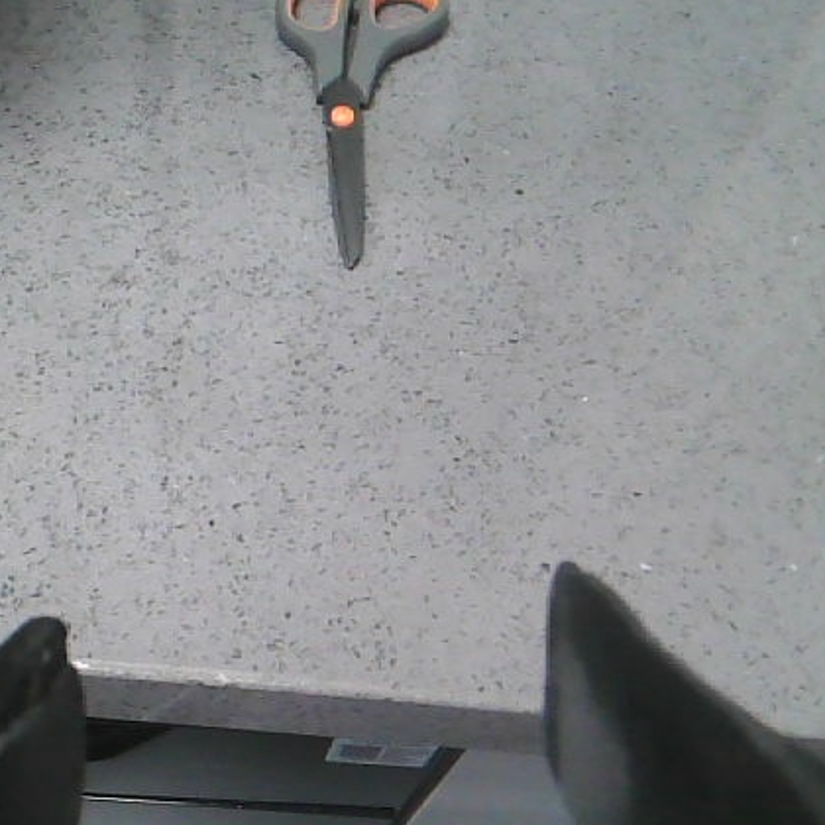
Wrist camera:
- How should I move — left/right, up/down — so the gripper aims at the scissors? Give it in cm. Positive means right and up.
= (+1.6, +7.1)
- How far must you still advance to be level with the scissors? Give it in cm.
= 36.4
